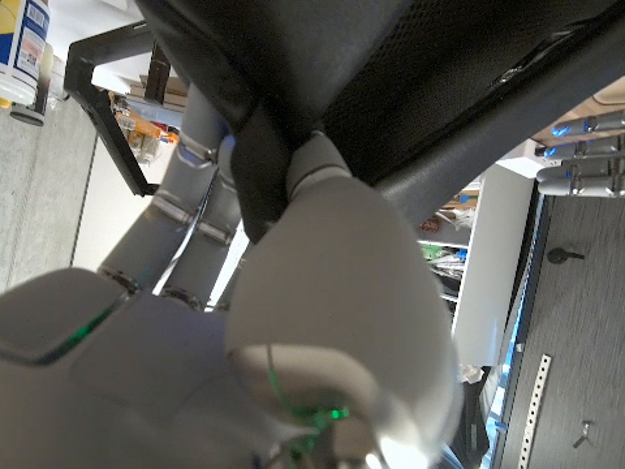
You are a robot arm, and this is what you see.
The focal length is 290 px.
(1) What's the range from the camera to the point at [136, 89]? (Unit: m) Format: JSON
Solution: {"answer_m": 0.9}
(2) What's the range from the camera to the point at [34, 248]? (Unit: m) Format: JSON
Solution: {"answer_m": 1.3}
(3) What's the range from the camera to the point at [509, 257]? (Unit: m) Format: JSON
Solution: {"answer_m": 2.0}
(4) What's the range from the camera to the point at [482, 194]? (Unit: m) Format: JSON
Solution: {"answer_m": 1.8}
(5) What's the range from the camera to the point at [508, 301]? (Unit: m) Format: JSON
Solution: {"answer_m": 2.0}
